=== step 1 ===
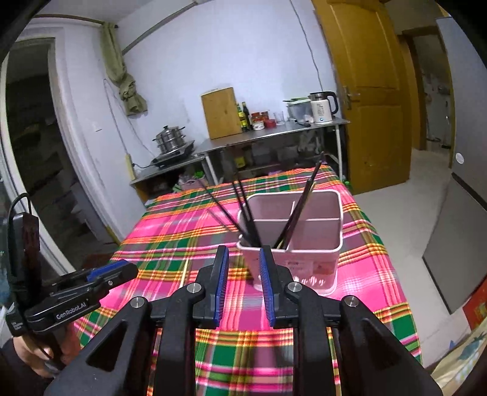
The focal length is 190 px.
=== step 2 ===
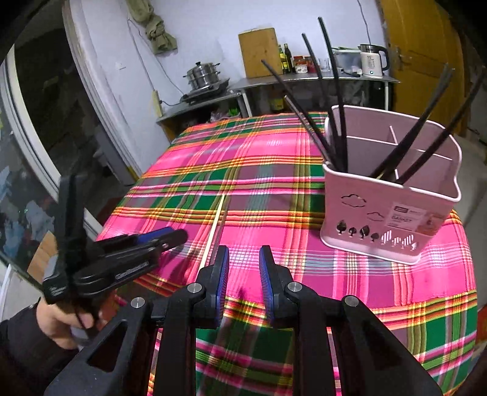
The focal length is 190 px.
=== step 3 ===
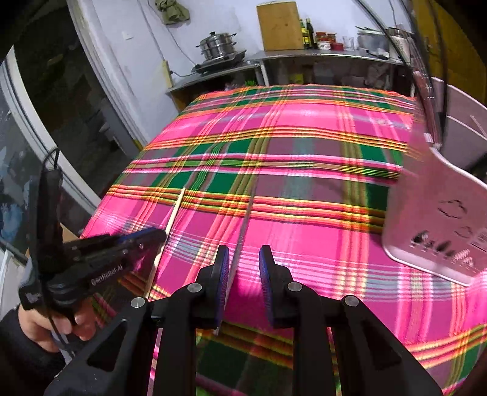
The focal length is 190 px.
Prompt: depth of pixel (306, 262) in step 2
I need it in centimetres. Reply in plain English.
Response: It's 20 cm away.

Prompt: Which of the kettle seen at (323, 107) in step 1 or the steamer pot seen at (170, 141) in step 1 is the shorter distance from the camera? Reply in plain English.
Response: The kettle is closest.

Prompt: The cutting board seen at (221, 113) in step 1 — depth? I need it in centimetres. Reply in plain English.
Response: Estimated at 152 cm.

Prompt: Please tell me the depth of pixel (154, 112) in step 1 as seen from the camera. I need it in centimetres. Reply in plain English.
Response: 156 cm.

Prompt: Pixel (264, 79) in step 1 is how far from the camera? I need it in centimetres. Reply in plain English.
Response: 139 cm, roughly.

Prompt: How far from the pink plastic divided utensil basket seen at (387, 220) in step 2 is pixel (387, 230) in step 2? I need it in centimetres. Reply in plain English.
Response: Close to 2 cm.

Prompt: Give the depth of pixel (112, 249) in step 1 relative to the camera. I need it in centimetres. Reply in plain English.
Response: 176 cm or so.

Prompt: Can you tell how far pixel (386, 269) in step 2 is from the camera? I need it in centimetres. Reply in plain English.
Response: It's about 16 cm away.

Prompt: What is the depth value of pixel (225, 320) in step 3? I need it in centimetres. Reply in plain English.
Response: 14 cm, roughly.

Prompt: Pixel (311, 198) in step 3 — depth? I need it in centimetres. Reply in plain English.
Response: It's 19 cm away.

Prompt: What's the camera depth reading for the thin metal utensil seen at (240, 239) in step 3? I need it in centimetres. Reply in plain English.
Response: Its depth is about 19 cm.

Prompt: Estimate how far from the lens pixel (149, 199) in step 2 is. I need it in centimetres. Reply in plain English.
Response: Looks like 40 cm.

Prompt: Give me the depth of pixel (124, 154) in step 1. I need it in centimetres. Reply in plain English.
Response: Looks like 135 cm.

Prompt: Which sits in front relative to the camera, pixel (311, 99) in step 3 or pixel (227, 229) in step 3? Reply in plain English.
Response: Pixel (227, 229) in step 3 is closer to the camera.

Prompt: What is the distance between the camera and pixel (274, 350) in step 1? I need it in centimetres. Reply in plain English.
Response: Depth: 21 cm.

